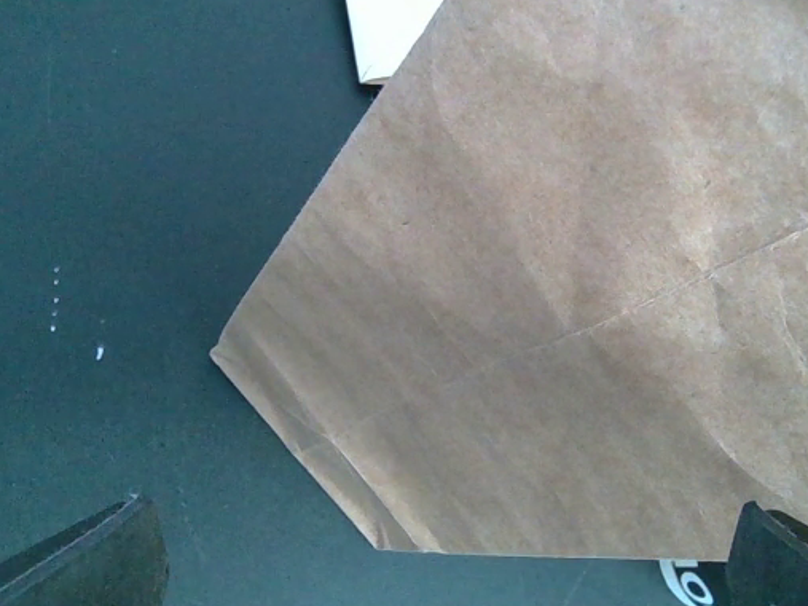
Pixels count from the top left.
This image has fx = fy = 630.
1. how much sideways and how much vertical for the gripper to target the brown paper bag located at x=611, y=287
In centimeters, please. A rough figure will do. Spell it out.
Three centimetres to the right, three centimetres up.
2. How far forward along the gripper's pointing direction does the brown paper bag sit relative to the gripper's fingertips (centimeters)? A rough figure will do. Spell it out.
Four centimetres.
